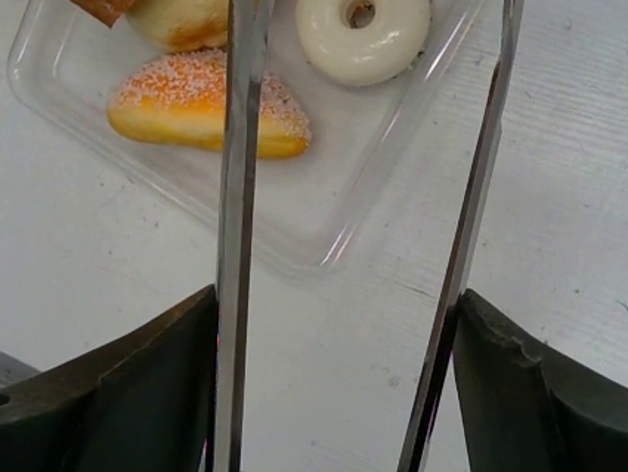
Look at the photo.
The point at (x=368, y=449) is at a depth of 13.8in.
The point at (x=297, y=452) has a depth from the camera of 14.5in.
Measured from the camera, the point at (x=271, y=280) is 14.1in away.
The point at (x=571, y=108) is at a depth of 11.2in.
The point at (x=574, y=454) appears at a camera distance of 2.5in.
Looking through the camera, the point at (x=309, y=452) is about 14.4in away.
